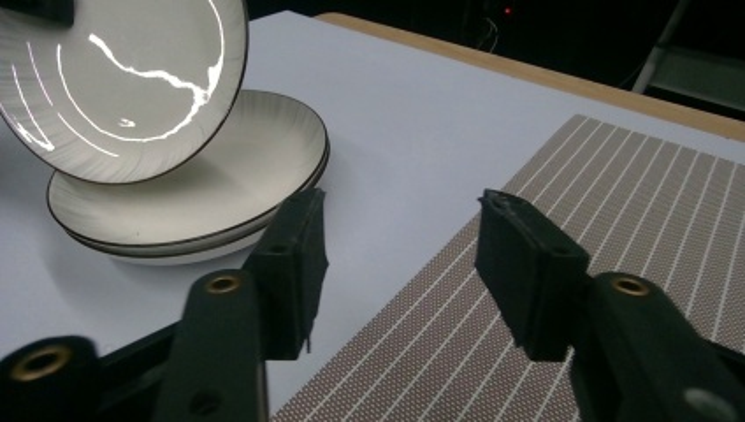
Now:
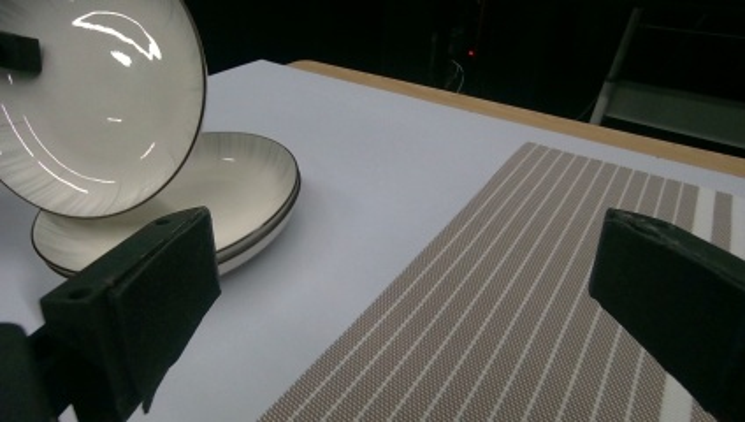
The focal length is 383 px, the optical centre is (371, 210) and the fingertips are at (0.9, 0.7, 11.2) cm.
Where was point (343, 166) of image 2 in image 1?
[373, 131]
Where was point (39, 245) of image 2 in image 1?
[55, 207]
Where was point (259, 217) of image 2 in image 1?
[284, 185]
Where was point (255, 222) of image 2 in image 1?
[284, 190]
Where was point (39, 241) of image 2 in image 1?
[55, 204]
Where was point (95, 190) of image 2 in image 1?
[119, 154]
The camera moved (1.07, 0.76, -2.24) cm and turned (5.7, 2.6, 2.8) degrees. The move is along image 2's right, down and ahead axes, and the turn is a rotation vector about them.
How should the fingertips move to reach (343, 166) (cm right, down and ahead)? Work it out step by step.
Same point in image 1: (373, 131)
Lens distortion: small
With the camera's turn undone = (373, 131) rotated by (-5.7, -2.6, -2.8) degrees = (353, 170)
Shift in x = 353 - 343 = 10 px
Pixels from centre = 353 - 371 = -18 px
Depth = (focal length × move right - pixels from centre × move ahead) / shift = (383 × 1.07 - (-18) × (-2.24)) / 10 = (409.81 - 40.32) / 10 = 369.49 / 10 = 36.9 cm
Right of the camera = (x - centre x) × depth / focal length = (343 - 371) × 36.9 / 383 = -2.7 cm
Down from the camera = (y - centre y) × depth / focal length = (166 - 210) × 36.9 / 383 = -4.2 cm
Offset = (right, down, depth) - fingertips = (-2.7, -4.2, 36.9) - (0.9, 0.7, 11.2) = (-3.6, -4.9, 25.7) cm
Would the fingertips close on that exact spot? no
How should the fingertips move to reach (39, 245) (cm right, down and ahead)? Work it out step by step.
Same point in image 1: (55, 207)
Lens distortion: small
With the camera's turn undone = (55, 207) rotated by (-5.7, -2.6, -2.8) degrees = (24, 262)
Shift in y = 262 - 245 = 17 px
Pixels from centre = 262 - 210 = 52 px
Depth = (focal length × move down - pixels from centre × move ahead) / shift = (383 × 0.76 - 52 × (-2.24)) / 17 = (291.08 - (-116.48)) / 17 = 407.56 / 17 = 24.0 cm
Right of the camera ≈ -21.1 cm
Down from the camera ≈ 2.2 cm
Offset = (right, down, depth) - fingertips = (-21.1, 2.2, 24.0) - (0.9, 0.7, 11.2) = (-22.0, 1.5, 12.8) cm
Would the fingertips close on that exact spot? no
